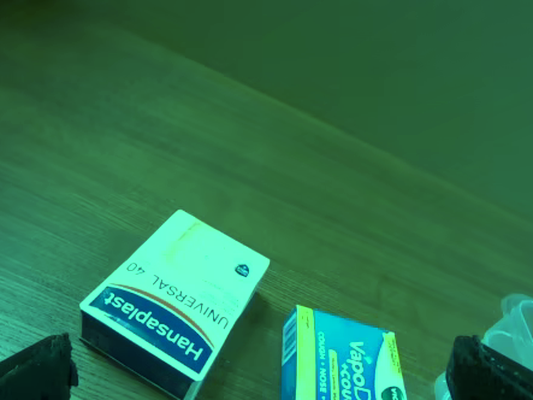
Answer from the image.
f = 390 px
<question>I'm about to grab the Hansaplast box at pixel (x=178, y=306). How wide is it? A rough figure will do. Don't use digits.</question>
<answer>eight centimetres</answer>
